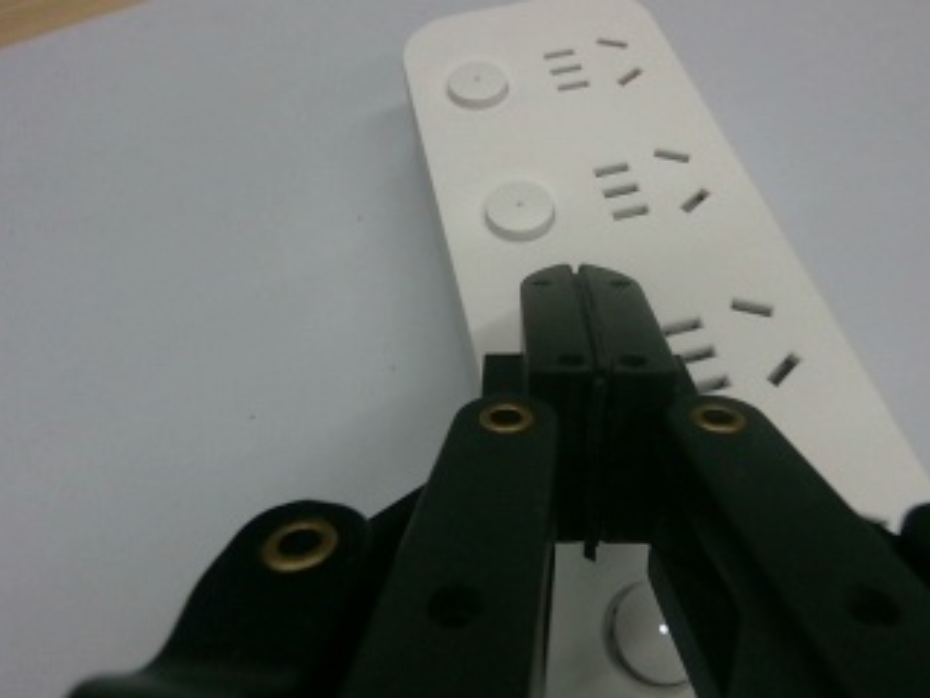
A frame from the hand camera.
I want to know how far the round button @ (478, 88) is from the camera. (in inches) 5.9 inches
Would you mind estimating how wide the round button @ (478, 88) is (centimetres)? 1.4 centimetres
